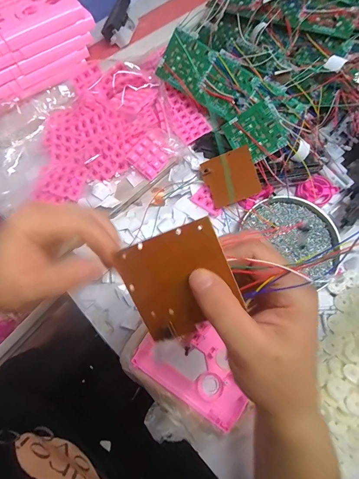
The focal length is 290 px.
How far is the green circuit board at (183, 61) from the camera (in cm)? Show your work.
Endpoints: (198, 37), (175, 88)
True span ~ 8.2 cm
Apparent span = sqrt((198 - 175)**2 + (88 - 37)**2) = 56 px
Distance from the camera = focal length * true span / apparent span = 290 * 8.2 / 56 = 42.5 cm
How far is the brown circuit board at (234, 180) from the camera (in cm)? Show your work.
Endpoints: (205, 184), (254, 164)
True span ~ 7.5 cm
Apparent span = sqrt((254 - 205)**2 + (184 - 164)**2) = 53 px
Distance from the camera = focal length * true span / apparent span = 290 * 7.5 / 53 = 41.0 cm
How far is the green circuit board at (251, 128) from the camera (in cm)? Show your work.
Endpoints: (231, 148), (280, 117)
True span ~ 8.2 cm
Apparent span = sqrt((280 - 231)**2 + (148 - 117)**2) = 58 px
Distance from the camera = focal length * true span / apparent span = 290 * 8.2 / 58 = 41.0 cm
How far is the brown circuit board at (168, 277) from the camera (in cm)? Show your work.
Endpoints: (133, 302), (227, 262)
True span ~ 6.7 cm
Apparent span = sqrt((227 - 133)**2 + (302 - 262)**2) = 102 px
Distance from the camera = focal length * true span / apparent span = 290 * 6.7 / 102 = 19.0 cm
